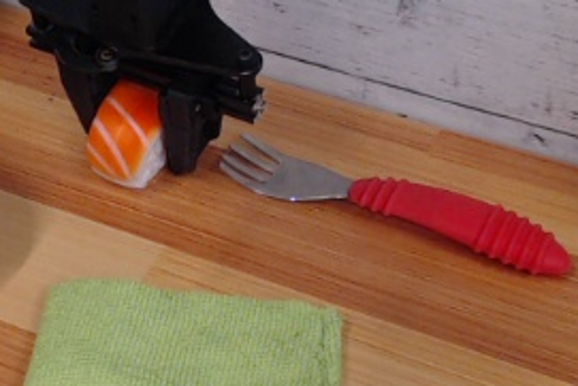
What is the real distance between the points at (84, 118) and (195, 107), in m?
0.06
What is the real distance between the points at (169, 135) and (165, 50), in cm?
3.9
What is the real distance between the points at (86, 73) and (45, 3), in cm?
3.1
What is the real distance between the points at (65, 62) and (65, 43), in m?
0.008
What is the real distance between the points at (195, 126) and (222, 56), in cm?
3.2
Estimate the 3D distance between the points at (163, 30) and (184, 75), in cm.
1.9
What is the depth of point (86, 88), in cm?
50.7
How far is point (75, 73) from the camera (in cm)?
49.8
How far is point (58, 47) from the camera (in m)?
0.50
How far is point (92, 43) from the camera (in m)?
0.50
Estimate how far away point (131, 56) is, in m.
0.47
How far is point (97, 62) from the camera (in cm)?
50.3
